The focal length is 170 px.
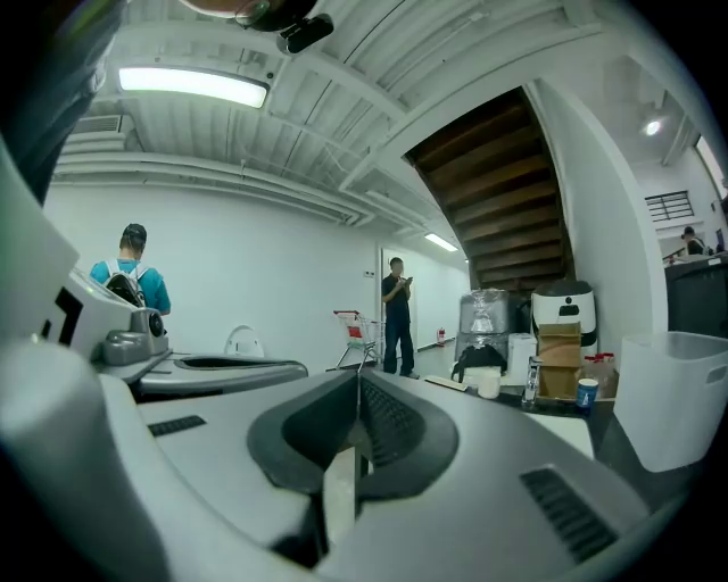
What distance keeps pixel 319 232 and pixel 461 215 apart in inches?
72.80

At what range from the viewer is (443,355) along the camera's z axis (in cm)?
305.1

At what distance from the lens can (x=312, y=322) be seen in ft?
6.988

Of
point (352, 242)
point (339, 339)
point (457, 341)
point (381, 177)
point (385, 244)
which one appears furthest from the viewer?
point (385, 244)

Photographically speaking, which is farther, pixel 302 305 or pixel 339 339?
pixel 339 339

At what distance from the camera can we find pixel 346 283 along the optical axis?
251.3 centimetres

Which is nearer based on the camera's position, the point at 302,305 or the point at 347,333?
the point at 302,305

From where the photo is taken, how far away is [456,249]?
11.868 ft

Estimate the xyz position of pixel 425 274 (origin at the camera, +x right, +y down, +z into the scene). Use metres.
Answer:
(1.469, -0.295, 3.796)

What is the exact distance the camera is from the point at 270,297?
72.99 inches

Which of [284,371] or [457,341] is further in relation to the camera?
[457,341]

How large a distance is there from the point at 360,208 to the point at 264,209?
4.018 ft

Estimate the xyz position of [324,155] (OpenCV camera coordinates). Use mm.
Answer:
(-411, -1479, 1631)

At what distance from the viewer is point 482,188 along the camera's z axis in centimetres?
139.7

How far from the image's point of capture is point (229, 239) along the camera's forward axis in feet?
5.318

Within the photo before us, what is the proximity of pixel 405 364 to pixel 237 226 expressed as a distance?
267.6 cm

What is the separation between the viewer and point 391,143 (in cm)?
126.8

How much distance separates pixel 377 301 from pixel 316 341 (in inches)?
46.42

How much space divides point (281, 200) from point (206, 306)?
4.811 ft

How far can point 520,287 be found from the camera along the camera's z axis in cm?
183.9

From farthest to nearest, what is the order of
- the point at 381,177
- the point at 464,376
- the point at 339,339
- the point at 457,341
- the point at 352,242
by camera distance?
the point at 352,242 → the point at 339,339 → the point at 381,177 → the point at 457,341 → the point at 464,376

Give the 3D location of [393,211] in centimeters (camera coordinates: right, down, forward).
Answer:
(44.5, -107.2, 231.4)

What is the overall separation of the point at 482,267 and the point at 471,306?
1.005 meters
